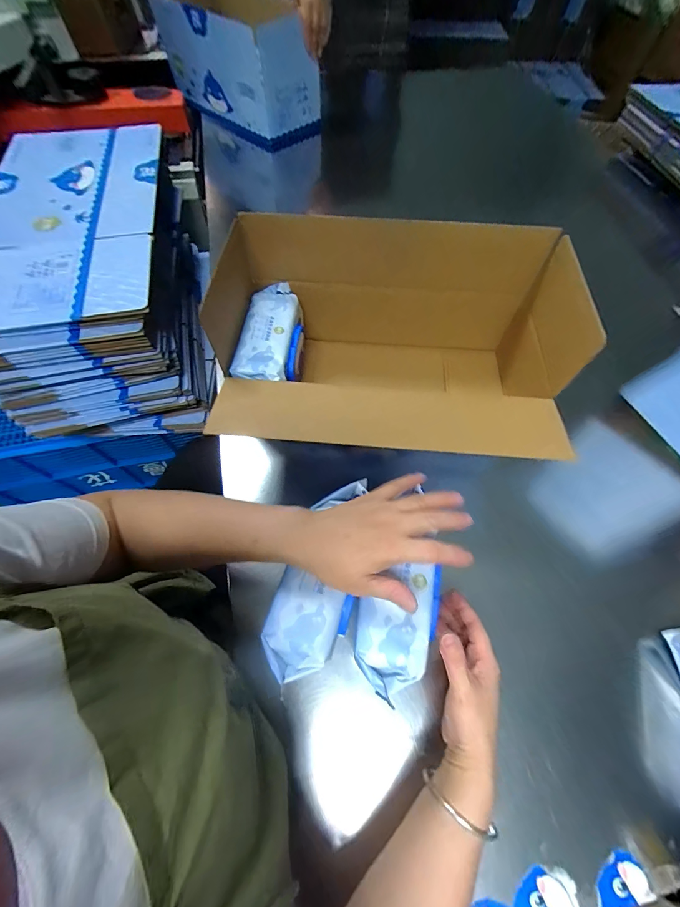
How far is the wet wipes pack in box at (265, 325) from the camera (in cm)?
49.6
